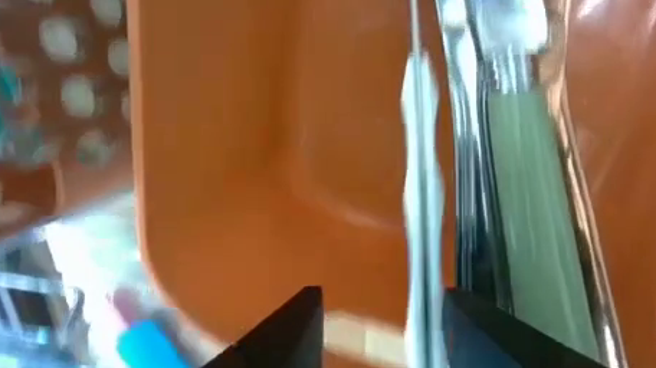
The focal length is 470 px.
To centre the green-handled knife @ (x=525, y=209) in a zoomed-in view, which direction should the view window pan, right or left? Right.
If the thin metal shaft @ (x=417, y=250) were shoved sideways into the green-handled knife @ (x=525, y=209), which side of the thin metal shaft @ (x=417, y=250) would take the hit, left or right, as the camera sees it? Right.
